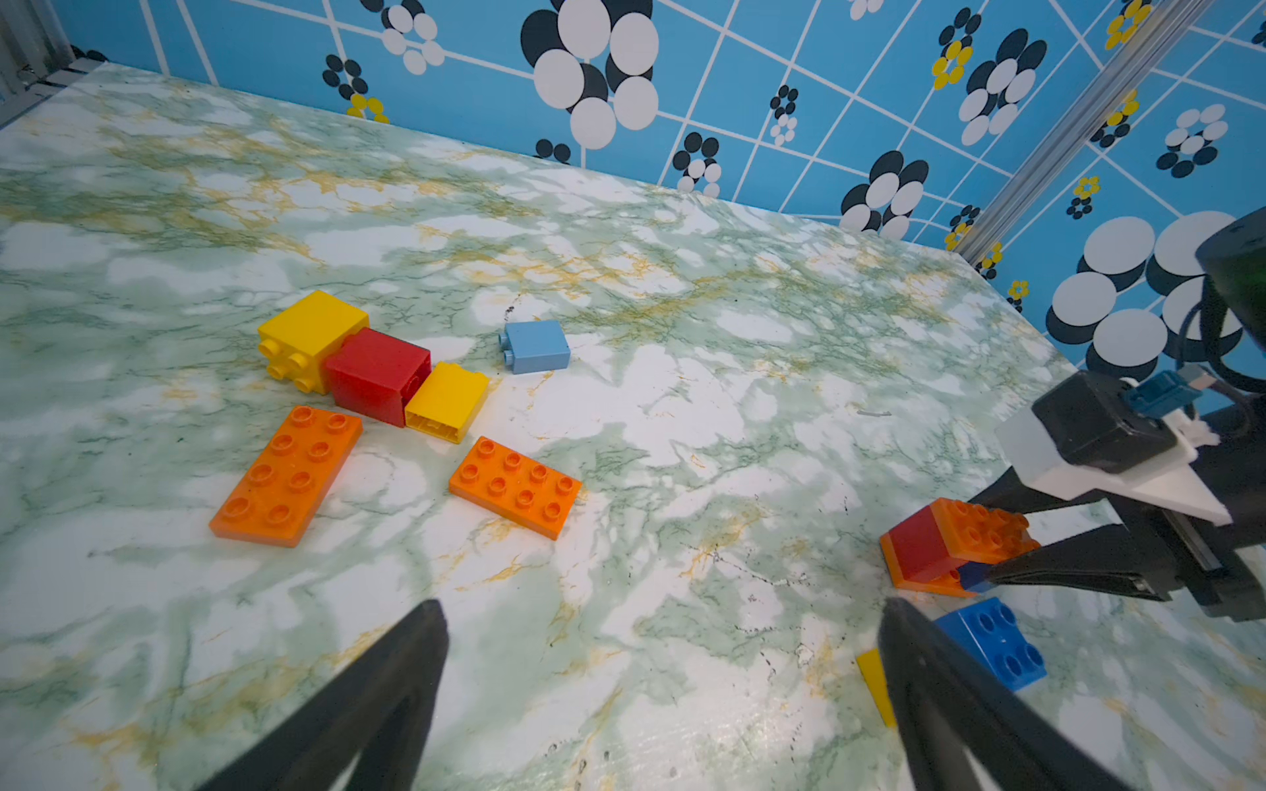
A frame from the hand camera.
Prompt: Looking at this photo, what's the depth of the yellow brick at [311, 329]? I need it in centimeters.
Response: 24.1

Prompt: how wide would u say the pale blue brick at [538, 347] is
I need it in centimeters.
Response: 4.6

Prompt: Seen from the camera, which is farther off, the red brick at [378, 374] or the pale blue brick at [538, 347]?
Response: pale blue brick

